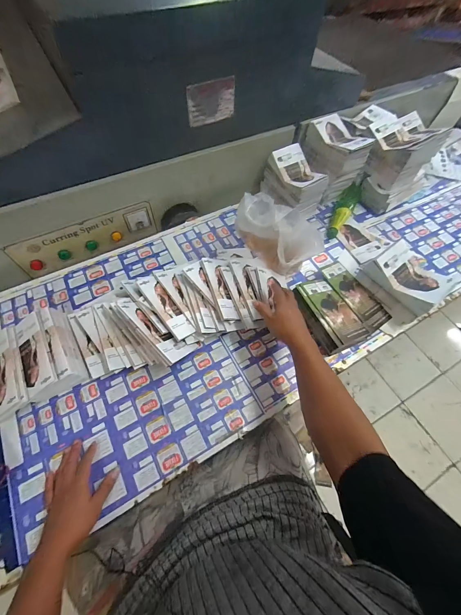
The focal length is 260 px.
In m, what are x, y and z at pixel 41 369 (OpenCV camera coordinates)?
(-0.384, 0.126, 0.532)

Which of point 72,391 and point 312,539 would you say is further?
point 72,391

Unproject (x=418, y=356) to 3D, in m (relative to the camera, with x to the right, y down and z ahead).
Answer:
(0.980, 0.257, 1.369)

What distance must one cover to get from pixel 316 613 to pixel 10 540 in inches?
20.65

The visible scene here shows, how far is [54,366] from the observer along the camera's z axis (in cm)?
53.5

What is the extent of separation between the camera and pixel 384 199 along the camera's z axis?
33.45 inches

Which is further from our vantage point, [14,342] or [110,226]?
[110,226]

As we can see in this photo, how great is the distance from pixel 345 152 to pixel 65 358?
914mm

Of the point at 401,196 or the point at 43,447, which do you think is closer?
the point at 43,447

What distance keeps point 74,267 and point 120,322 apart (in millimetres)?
281

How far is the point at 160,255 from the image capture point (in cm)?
75.9

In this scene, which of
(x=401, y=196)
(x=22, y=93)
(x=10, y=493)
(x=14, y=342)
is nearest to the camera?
(x=10, y=493)

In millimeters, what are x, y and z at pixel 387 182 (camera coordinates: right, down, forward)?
(492, -392, 821)

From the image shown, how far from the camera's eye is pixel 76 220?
703 mm

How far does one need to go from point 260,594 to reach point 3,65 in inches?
47.77

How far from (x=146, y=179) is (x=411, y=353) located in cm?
147.2

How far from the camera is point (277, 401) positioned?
57.9 centimetres

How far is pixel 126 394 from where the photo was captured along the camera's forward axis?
1.879 ft

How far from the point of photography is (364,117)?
2.995 feet

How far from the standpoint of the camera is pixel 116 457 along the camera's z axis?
514 millimetres

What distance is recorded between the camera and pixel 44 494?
1.560 feet

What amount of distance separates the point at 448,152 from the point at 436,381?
1.109 meters

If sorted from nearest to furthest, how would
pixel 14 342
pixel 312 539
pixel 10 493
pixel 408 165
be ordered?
1. pixel 312 539
2. pixel 10 493
3. pixel 14 342
4. pixel 408 165
